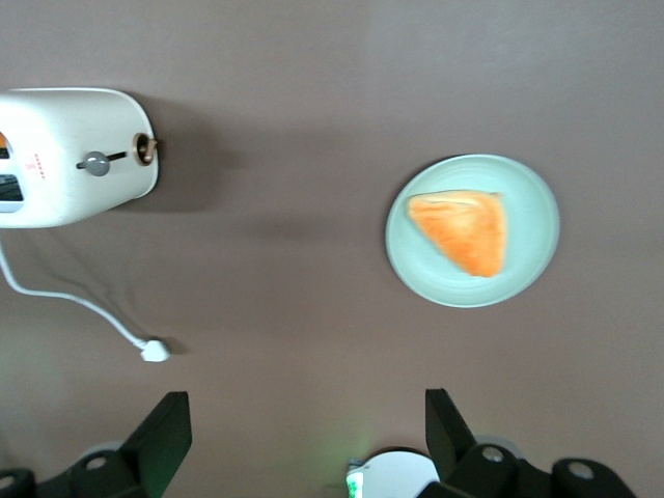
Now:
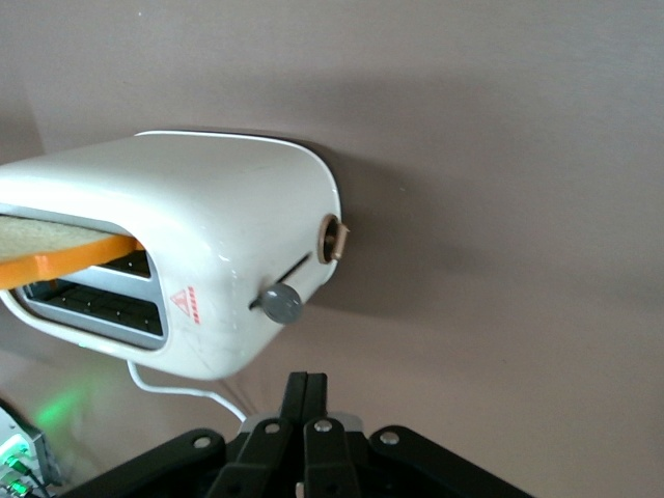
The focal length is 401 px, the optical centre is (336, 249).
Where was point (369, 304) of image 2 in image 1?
[188, 203]
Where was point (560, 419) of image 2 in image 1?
[318, 259]
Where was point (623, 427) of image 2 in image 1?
[350, 254]
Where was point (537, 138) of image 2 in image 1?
[258, 75]
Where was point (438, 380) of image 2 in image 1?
[242, 250]
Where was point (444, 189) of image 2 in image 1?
[216, 113]
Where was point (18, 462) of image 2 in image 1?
out of view
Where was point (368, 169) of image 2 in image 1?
[168, 105]
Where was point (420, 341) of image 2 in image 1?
[225, 223]
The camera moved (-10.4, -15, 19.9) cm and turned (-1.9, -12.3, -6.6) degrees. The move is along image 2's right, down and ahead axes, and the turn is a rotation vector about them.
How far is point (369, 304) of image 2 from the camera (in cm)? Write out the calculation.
Match in image 1: (188, 203)
Lens distortion: small
With the camera's turn undone = (188, 203) rotated by (1.9, 12.3, 6.6) degrees = (286, 181)
Disparity in y = 181 − 304 = -123 px
Pixels from centre = 181 − 249 = -68 px
Depth = (focal length × move down − pixels from centre × move ahead) ÷ disparity = (401 × (-15) − (-68) × 19.9) ÷ (-123) = (-6015 − (-1353.2)) ÷ (-123) = -4661.8 ÷ (-123) = 37.9 cm
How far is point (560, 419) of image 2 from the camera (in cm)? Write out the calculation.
Match in image 1: (318, 259)
Lens distortion: small
With the camera's turn undone = (318, 259) rotated by (1.9, 12.3, 6.6) degrees = (404, 249)
Disparity in y = 249 − 419 = -170 px
Pixels from centre = 249 − 249 = 0 px
Depth = (focal length × move down − pixels from centre × move ahead) ÷ disparity = (401 × (-15) − 0 × 19.9) ÷ (-170) = (-6015 − 0) ÷ (-170) = -6015 ÷ (-170) = 35.4 cm
